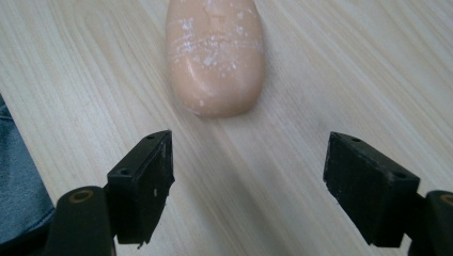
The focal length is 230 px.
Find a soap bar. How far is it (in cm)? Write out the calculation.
Pixel: (214, 30)
Opposite edges: (167, 58), (264, 58)
Apparent span = 264 − 167 = 97 px
Actual span ≈ 5.5 cm
Distance from the camera = focal length × actual span ÷ apparent span = 230 × 5.5 ÷ 97 = 13.0 cm
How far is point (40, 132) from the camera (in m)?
0.14
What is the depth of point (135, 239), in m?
0.07
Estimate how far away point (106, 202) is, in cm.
6.1
